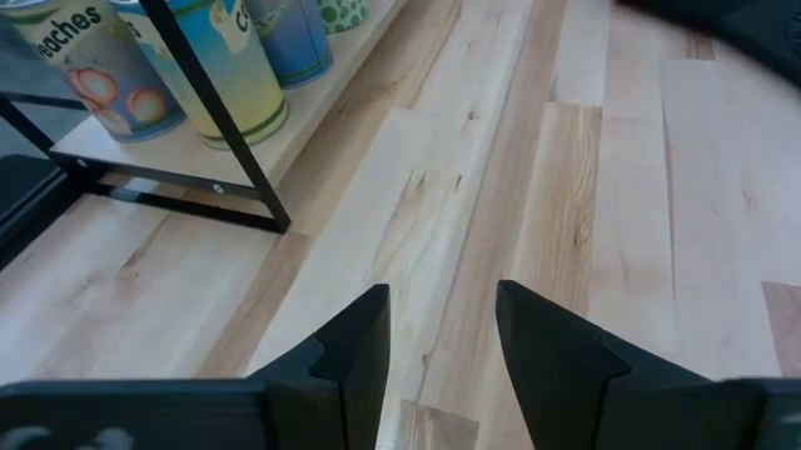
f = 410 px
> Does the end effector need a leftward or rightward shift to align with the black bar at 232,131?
Left.
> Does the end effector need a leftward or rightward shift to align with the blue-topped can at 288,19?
Left.
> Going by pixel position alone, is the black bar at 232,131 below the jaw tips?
No.
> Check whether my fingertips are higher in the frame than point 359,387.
Yes.
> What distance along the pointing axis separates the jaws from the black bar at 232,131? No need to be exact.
0.13 meters.
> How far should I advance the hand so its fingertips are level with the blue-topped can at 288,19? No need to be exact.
0.22 meters.
